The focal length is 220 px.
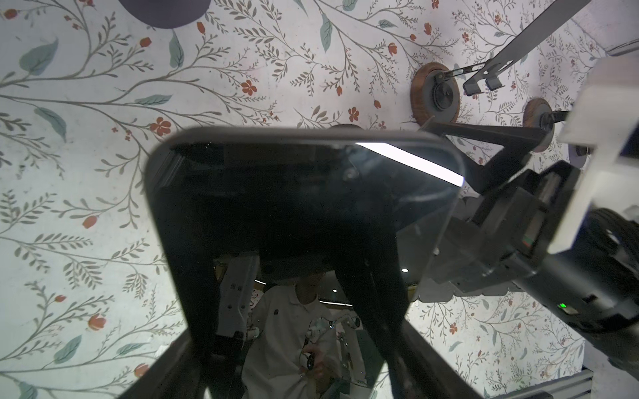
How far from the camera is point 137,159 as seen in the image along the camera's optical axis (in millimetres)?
196

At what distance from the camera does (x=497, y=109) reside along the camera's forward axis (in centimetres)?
37.9

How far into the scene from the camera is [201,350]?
0.232ft

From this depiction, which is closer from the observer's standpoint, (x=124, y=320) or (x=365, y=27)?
(x=124, y=320)

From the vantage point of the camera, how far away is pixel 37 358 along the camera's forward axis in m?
0.176

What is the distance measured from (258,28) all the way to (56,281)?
27.8 cm

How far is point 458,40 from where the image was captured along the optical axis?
0.339 m

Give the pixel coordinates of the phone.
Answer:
[304, 213]

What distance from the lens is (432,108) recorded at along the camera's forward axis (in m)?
0.309

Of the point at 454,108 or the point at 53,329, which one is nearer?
the point at 53,329

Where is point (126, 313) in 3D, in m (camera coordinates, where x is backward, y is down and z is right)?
(-0.196, 0.096, -0.153)

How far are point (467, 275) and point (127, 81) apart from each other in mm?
290

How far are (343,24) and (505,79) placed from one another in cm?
32.3

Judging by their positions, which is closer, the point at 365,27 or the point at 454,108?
the point at 365,27

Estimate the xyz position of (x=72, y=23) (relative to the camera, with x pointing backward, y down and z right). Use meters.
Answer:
(-0.177, -0.131, -0.182)

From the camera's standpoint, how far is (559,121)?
451 millimetres

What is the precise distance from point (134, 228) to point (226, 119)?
0.409 feet

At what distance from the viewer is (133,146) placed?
19.5 cm
